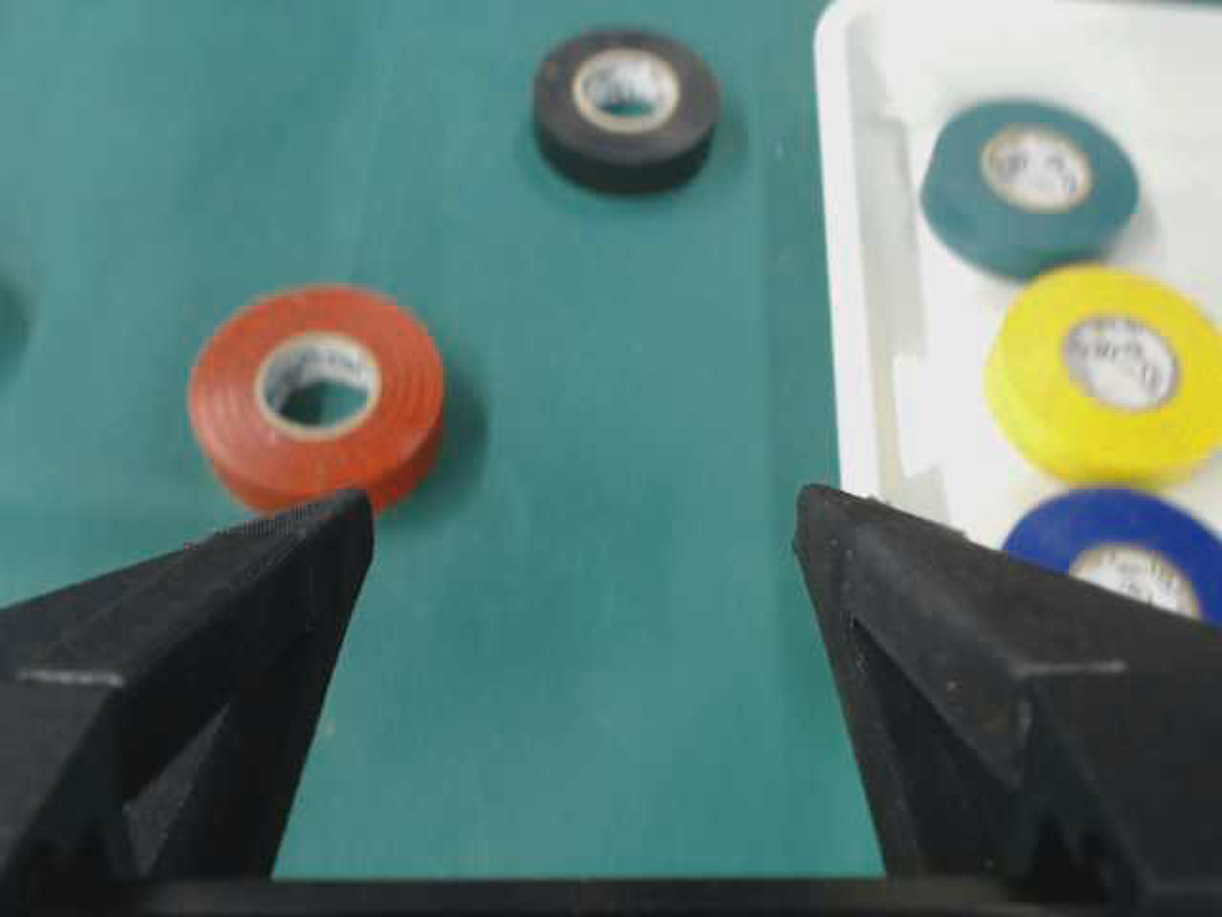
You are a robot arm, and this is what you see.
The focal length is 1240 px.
Question: How much is the width of the blue roll at (1028, 190) in cm?
Answer: 6.5 cm.

Question: Measure the blue roll at (1028, 190) to the orange tape at (302, 335), straight line. Report lengths in cm.
Answer: 24.3 cm.

Question: Determine whether the orange tape or the black tape roll at (625, 100) is closer to the camera.
Answer: The orange tape.

